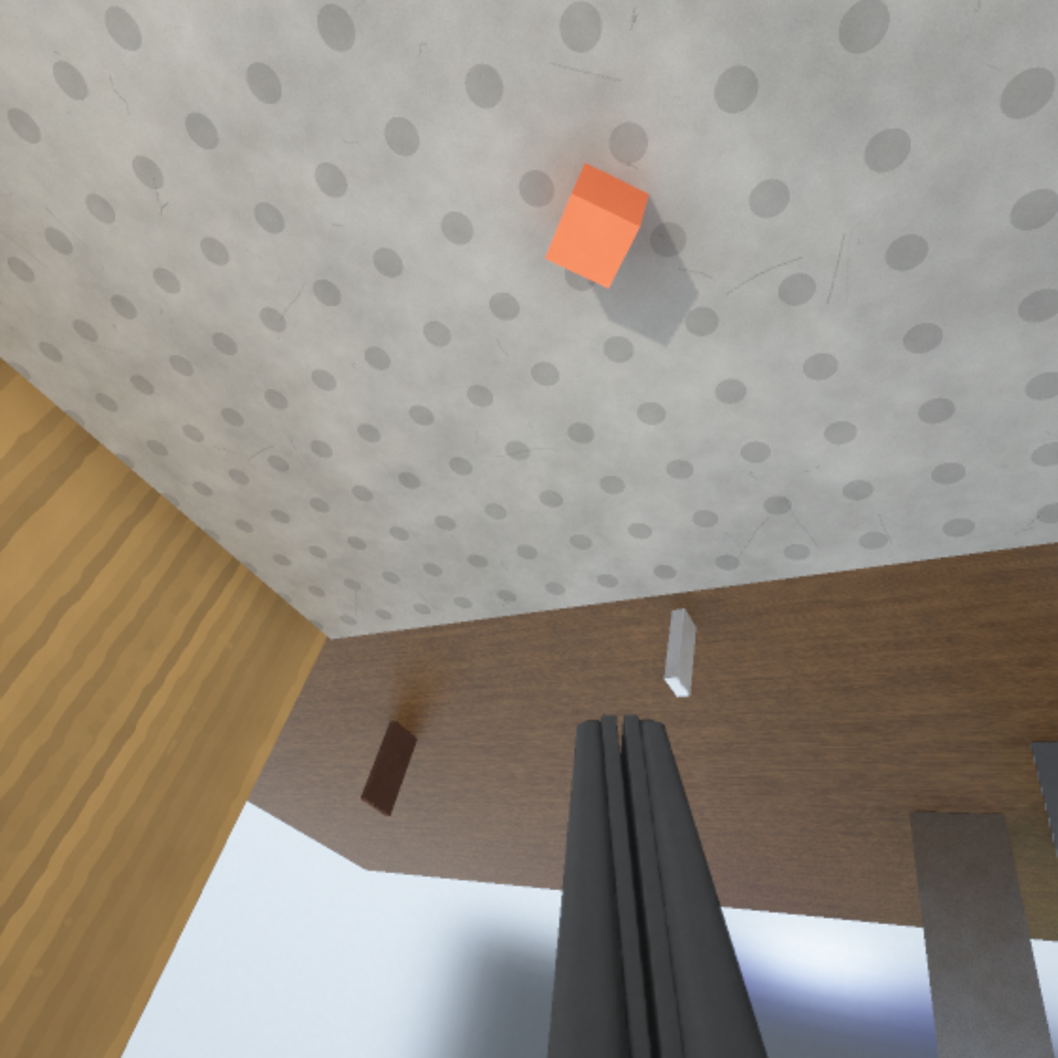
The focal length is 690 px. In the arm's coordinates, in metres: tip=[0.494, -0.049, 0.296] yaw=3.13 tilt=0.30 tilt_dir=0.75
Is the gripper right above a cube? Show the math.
Cube: pixel (597, 225)
Spot straight below the gripper: (720, 83)
Gap right in the picture: about -0.045 m
Gap up in the picture: about -0.050 m
Picture right, in the arm's axes = (cos(yaw), sin(yaw)) = (cos(3.13), sin(3.13)) = (-1.000, 0.012)
Picture up, in the arm's axes = (-sin(yaw), cos(yaw)) = (-0.012, -1.000)
Move = gap right * picture right + gap up * picture up = -0.045 * (-1.000, 0.012) + (-0.050) * (-0.012, -1.000) = (0.046, 0.049) m
Goal = tip + move = (0.494, -0.049) + (0.046, 0.049) = (0.540, 0.000) m
Length of the move = sqrt(0.046^2 + 0.049^2) = 0.067 m
Lined up (within 0.02 m)? 0.067 >= 0.02, so no
